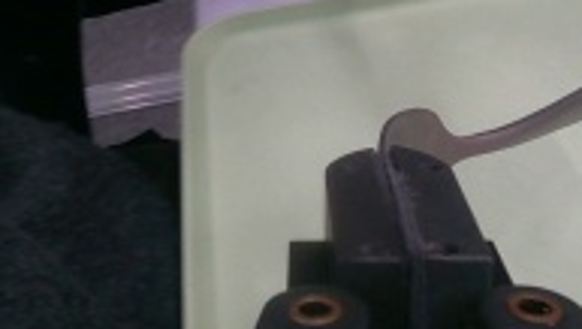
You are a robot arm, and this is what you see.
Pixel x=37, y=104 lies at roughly 51 cm from the camera.
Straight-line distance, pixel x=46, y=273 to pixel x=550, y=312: 20 cm.
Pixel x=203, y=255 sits 27 cm from the camera.
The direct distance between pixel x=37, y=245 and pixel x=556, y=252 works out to 19 cm.
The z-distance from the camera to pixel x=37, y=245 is 25 cm.
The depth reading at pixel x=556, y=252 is 24 cm.
